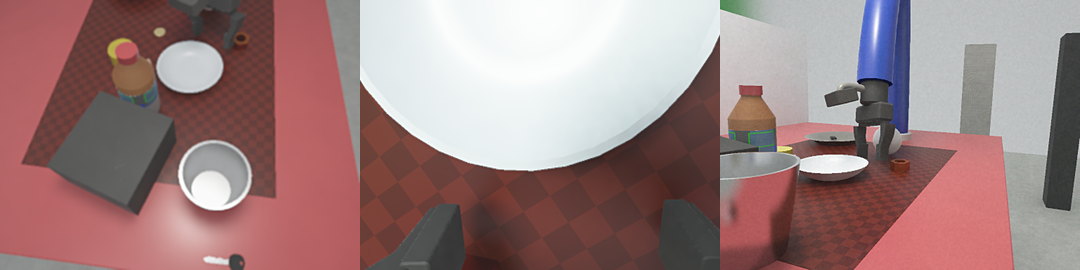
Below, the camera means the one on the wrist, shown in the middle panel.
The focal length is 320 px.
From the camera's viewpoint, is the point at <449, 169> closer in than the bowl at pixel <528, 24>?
No
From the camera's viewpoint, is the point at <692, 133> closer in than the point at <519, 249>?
Yes
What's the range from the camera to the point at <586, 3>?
107 mm
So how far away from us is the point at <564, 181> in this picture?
124 mm
